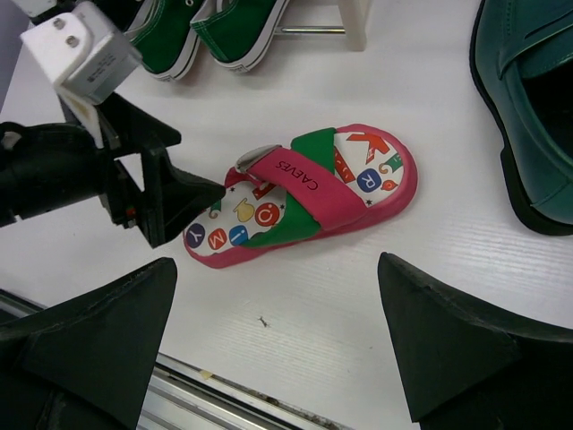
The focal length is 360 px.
Prompt: Which of these is closer to the viewer: the point at (466, 318) or the flip-flop located at (304, 193)? Return JSON.
Response: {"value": "point at (466, 318)"}

Prompt: What depth would a depth sensor at the camera report for the point at (88, 157), in millimeters? No need to be exact. Return JSON.
Response: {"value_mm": 244}

Prompt: How far would I have to move to get from the point at (147, 55) to the flip-flop located at (304, 193) in a straight line, in millimeters? No need to be exact. Return JSON.
Response: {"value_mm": 258}

Prompt: Please report the distance between the lens and the point at (359, 41). (in millimeters) No need to be exact. Return JSON.
Response: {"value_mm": 385}

Prompt: Based on this photo, what's the distance between the point at (463, 127) and the point at (466, 318), in millimeters? No need to be exact. Return JSON.
Response: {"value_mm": 320}

